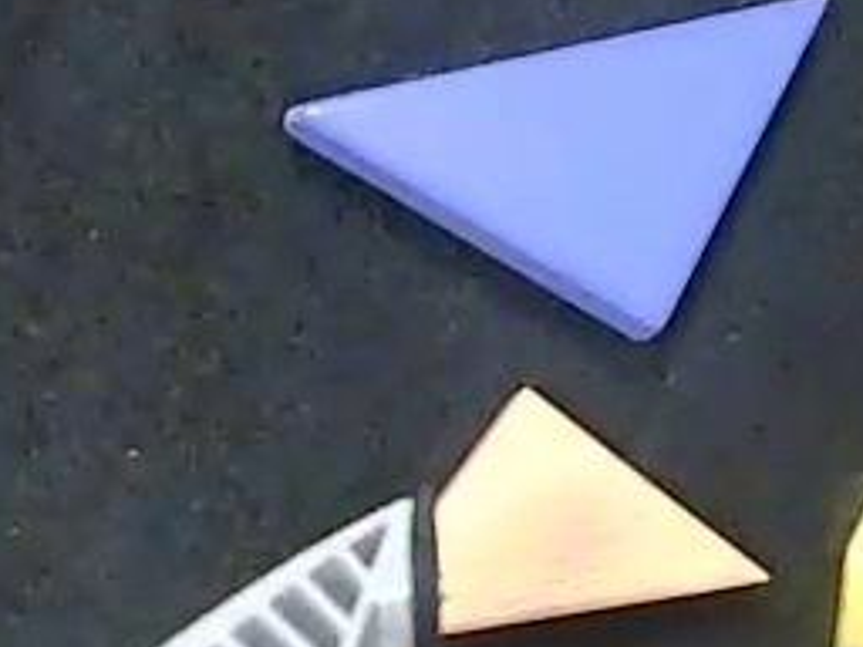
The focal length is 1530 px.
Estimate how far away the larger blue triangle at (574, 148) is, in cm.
18.2
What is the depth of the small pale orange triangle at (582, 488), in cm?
17.2
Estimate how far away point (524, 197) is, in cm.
17.5
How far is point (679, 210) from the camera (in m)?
0.18
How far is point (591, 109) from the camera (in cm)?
17.9
